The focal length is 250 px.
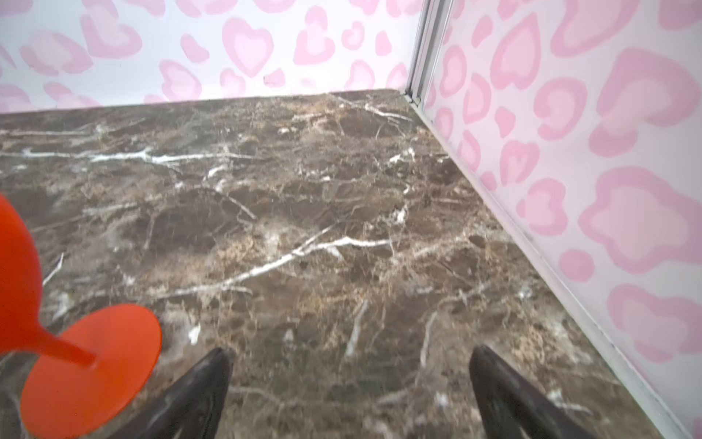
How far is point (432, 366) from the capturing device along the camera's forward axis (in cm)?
17.5

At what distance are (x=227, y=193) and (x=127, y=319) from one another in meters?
0.132

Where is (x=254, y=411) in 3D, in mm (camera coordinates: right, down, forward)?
(-60, 113, 153)

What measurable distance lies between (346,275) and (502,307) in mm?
133

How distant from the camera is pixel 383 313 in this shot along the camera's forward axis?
19.6 cm

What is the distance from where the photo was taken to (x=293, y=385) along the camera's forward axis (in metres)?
0.163

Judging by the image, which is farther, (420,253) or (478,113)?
(478,113)

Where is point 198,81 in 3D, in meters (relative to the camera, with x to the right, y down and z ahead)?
(-0.246, -0.207, 0.395)

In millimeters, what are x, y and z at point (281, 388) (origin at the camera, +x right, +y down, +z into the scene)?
(-46, 104, 161)

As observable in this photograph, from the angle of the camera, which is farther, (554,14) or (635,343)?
(554,14)

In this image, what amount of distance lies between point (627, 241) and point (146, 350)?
403 millimetres

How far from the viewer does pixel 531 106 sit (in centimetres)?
29.4

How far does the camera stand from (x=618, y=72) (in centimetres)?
21.9

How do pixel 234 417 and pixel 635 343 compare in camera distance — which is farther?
pixel 635 343

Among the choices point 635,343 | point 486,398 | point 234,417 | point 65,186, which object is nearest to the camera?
point 486,398

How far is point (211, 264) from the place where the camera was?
21.2 centimetres

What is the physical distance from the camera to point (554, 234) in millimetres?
288

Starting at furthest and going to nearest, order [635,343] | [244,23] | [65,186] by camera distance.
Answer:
[244,23]
[65,186]
[635,343]

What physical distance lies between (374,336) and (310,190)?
0.157 metres

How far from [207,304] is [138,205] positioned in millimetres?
139

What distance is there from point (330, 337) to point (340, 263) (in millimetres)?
60

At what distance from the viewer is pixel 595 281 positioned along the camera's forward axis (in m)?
0.254

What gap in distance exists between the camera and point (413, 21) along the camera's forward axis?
41.4 cm
